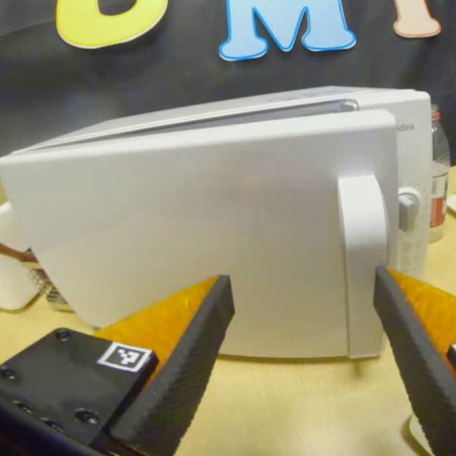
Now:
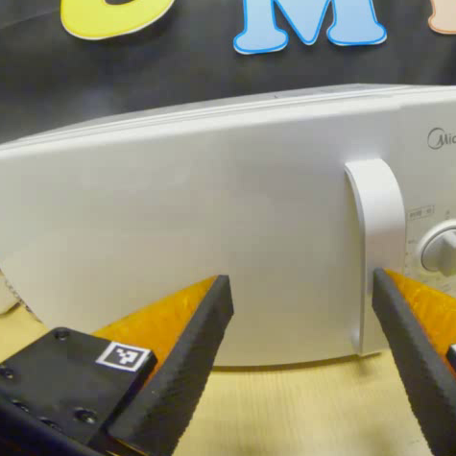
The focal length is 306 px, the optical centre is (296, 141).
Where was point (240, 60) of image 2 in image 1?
[225, 66]
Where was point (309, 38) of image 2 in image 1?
[286, 45]
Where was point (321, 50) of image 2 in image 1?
[296, 56]
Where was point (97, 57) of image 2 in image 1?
[91, 64]
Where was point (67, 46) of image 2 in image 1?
[62, 54]
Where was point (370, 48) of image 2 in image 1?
[340, 52]
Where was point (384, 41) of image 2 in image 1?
[353, 46]
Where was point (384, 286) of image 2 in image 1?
on the gripper
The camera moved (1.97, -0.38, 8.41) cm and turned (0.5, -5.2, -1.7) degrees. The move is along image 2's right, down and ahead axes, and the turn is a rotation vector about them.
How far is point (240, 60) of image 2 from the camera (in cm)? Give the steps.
Match in image 1: (225, 66)
Lens distortion: too large to triangulate
Depth by eye ≈ 61.7 cm
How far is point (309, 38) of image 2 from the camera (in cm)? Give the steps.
Match in image 1: (286, 45)
Lens distortion: too large to triangulate
Depth by eye ≈ 64.7 cm
